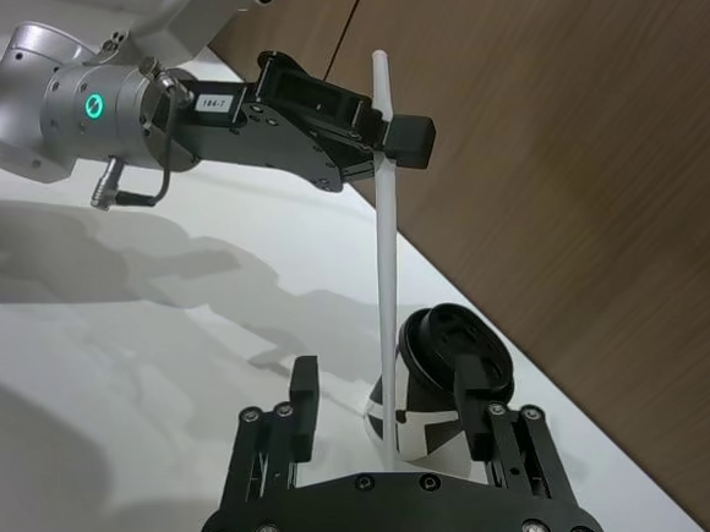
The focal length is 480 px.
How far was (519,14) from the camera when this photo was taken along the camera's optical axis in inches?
19.43

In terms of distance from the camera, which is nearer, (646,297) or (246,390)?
(246,390)

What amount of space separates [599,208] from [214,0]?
15.33 inches

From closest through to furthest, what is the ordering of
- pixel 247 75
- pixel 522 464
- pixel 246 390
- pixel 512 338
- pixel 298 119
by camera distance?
pixel 522 464 → pixel 298 119 → pixel 246 390 → pixel 512 338 → pixel 247 75

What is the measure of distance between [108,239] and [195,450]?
0.206 metres

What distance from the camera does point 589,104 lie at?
1.526ft

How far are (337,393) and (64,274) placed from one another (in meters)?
0.231

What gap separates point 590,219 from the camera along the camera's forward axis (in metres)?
0.482

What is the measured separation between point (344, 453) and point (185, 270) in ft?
0.679

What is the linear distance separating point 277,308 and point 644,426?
1.269ft

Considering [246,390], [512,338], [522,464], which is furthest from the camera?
[512,338]

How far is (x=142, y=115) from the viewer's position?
25.3cm

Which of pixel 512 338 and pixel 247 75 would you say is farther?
pixel 247 75

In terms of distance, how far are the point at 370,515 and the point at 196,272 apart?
355 mm

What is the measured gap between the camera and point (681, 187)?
1.397 feet

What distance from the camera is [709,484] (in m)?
0.449

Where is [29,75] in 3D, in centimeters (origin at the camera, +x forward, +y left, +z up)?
(27.7, 18.7, 11.0)

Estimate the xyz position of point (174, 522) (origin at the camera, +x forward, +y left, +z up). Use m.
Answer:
(0.272, 0.104, -0.148)

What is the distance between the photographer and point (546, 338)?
1.754ft

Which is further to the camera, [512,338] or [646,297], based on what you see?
[512,338]

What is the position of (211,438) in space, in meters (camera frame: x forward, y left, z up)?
(0.319, 0.096, -0.116)

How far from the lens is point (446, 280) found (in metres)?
0.602

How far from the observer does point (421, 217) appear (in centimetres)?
61.9
